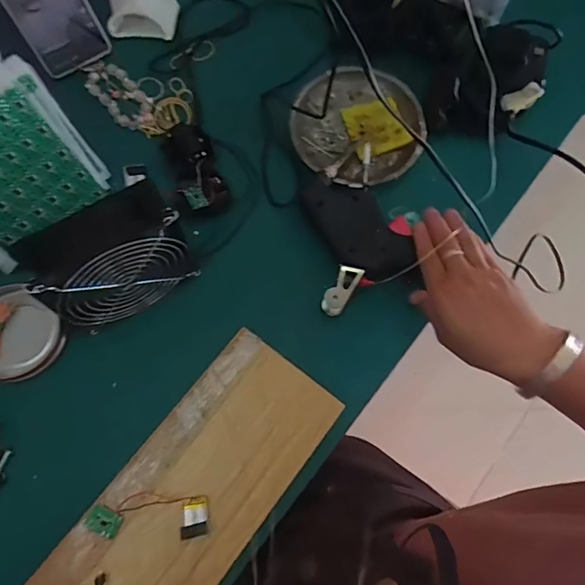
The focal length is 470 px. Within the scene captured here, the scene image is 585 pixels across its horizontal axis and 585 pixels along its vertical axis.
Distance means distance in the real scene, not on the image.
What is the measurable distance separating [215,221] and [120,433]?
0.224 metres

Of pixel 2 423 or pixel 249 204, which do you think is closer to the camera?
pixel 2 423

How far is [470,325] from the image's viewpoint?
38.2 cm

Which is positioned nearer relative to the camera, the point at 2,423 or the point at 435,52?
the point at 2,423

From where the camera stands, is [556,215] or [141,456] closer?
[141,456]

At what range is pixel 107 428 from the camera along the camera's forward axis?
1.377 feet

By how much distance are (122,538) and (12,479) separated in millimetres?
110

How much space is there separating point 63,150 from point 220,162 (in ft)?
0.505

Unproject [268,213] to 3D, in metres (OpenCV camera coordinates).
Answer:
(-0.025, -0.082, 0.487)

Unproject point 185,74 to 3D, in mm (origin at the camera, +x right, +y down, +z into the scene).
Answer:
(-125, -254, 545)

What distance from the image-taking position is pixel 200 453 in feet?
1.323

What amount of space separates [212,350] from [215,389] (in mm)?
43

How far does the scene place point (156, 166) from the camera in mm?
497

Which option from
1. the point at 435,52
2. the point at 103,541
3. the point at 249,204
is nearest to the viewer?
the point at 103,541

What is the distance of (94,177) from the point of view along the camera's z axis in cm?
47.1

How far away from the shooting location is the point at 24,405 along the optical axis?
0.410 meters

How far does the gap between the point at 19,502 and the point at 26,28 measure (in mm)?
477

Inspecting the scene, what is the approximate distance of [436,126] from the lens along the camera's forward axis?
512mm

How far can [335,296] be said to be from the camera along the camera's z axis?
0.441 m

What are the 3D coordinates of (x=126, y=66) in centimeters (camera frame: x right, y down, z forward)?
(-19.3, -26.3, 54.4)

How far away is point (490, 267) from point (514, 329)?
0.230ft

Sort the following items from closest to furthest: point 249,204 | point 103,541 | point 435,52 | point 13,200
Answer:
point 103,541 < point 13,200 < point 249,204 < point 435,52

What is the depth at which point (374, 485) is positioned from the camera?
1.364ft
